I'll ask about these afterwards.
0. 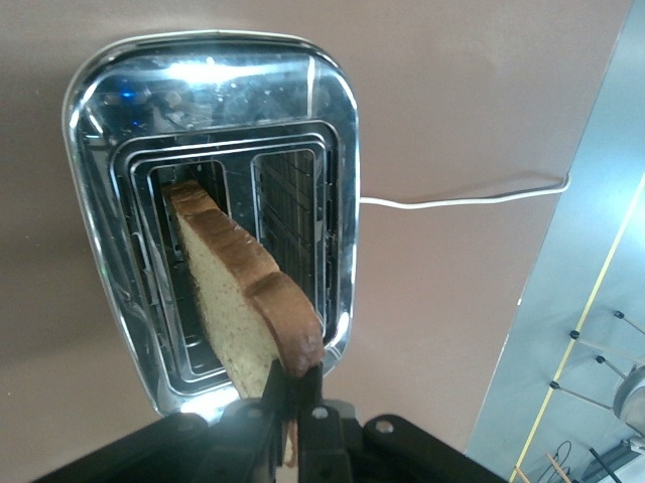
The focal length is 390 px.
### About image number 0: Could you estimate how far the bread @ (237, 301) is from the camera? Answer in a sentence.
The estimated depth of the bread @ (237, 301) from the camera is 161 mm.

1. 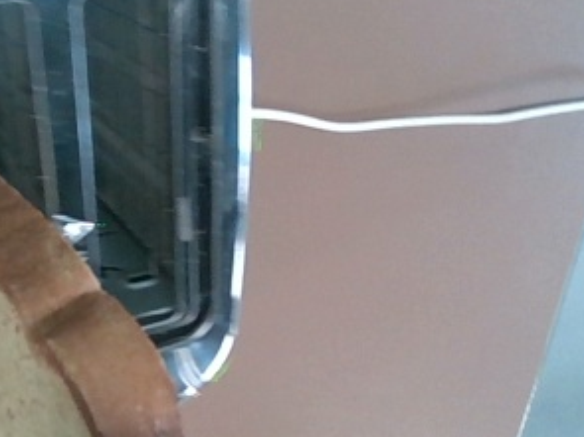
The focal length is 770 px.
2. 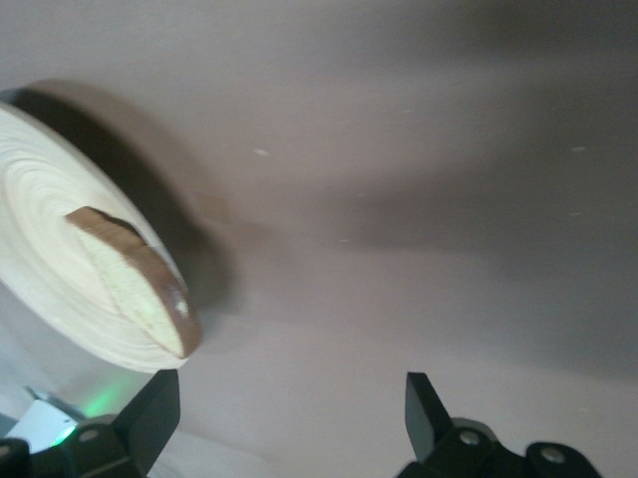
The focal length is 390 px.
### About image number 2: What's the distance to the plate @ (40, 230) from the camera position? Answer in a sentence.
From where the picture was taken, the plate @ (40, 230) is about 387 mm away.

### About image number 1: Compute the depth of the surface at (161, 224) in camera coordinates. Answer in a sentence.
From where the picture was taken, the surface at (161, 224) is about 337 mm away.

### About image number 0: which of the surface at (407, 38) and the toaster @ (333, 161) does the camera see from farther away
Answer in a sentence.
Out of the surface at (407, 38) and the toaster @ (333, 161), the one further from the camera is the surface at (407, 38).

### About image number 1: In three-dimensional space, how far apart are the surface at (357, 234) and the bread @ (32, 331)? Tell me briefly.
Straight-line distance, the surface at (357, 234) to the bread @ (32, 331): 494 mm.

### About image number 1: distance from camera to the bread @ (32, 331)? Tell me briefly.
The bread @ (32, 331) sits 145 mm from the camera.

